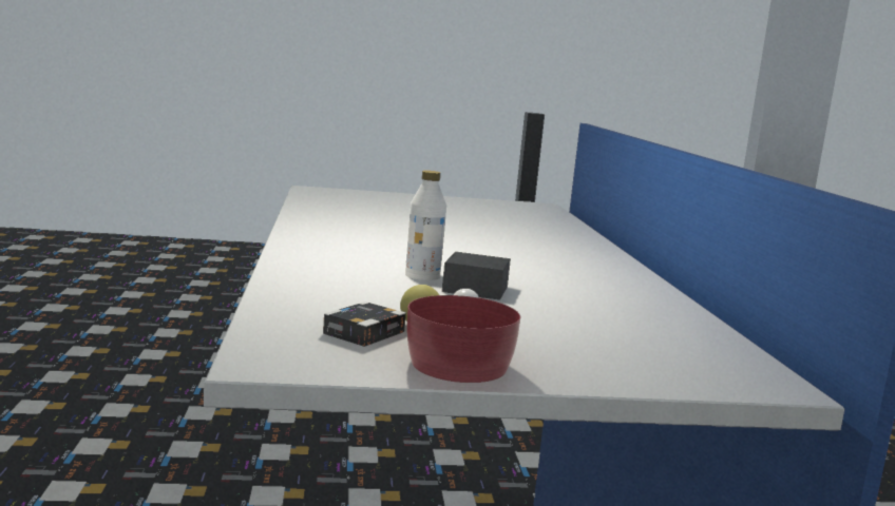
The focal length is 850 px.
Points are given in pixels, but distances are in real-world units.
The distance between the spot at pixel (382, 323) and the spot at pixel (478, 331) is 17.4 centimeters.
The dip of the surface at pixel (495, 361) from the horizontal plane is 80°.
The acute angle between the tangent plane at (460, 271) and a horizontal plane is 90°.
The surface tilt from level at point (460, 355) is 83°.
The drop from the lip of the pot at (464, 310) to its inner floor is 6.0 centimeters.
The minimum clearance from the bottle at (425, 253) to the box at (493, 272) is 2.0 centimeters.
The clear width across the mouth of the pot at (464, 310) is 12.9 centimeters.
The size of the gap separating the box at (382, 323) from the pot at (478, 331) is 5.3 centimeters.
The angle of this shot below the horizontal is 12°.
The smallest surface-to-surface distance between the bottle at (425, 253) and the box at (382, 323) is 25.3 centimeters.
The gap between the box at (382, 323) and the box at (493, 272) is 20.7 centimeters.
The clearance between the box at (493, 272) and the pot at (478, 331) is 24.6 centimeters.
